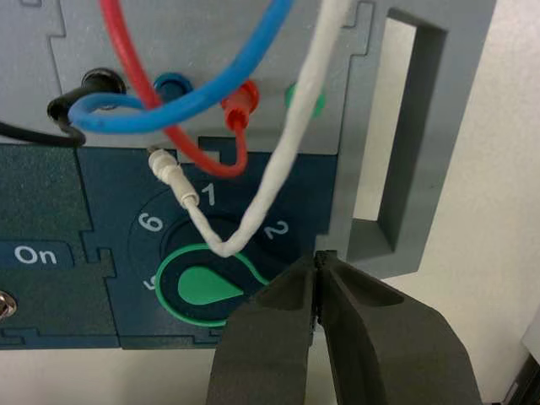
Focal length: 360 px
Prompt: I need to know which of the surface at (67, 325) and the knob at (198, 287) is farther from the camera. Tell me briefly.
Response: Farther: the surface at (67, 325)

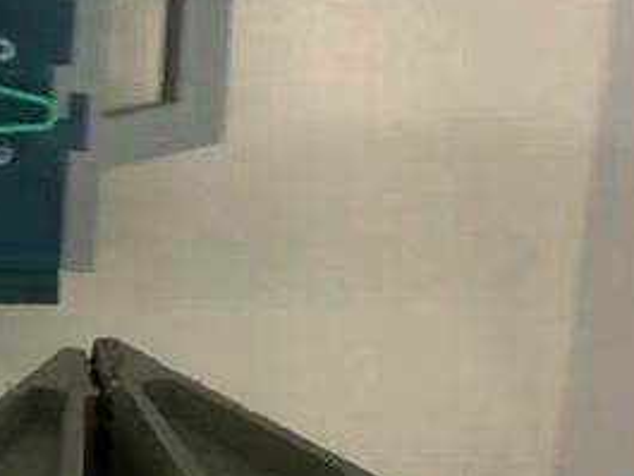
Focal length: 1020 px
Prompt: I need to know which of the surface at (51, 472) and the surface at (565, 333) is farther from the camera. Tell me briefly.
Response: Farther: the surface at (565, 333)

